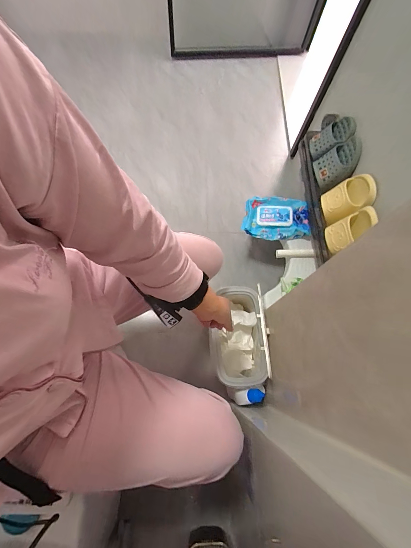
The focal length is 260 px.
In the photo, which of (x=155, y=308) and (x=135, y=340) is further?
(x=135, y=340)

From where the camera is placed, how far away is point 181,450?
0.36 metres

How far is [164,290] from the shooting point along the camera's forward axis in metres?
0.40

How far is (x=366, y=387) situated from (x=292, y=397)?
344mm

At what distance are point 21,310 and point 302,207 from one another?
0.85m

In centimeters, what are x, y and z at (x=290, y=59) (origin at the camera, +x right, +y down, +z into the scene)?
(46.6, -118.0, 144.0)

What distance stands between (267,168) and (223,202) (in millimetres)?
286

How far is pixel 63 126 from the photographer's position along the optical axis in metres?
0.18

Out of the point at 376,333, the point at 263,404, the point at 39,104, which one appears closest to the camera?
the point at 39,104

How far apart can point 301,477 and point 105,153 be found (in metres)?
0.86

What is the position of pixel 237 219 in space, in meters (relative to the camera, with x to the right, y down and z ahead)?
(0.129, -0.219, 1.061)

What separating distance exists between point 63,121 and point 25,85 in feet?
0.09

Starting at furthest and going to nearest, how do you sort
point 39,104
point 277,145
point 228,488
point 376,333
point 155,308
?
1. point 277,145
2. point 228,488
3. point 155,308
4. point 376,333
5. point 39,104

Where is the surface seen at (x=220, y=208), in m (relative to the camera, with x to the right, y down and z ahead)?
(0.063, -0.271, 1.080)

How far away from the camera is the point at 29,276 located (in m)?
0.19

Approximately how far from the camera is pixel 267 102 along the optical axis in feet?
4.15

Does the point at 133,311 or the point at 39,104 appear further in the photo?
the point at 133,311

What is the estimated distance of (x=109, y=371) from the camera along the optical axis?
0.41 meters

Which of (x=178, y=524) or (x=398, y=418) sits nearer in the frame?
(x=398, y=418)

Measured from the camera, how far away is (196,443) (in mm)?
366

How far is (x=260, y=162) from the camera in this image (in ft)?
3.93

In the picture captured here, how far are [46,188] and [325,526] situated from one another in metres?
0.86

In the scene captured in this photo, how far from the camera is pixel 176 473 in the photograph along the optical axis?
35.4 centimetres
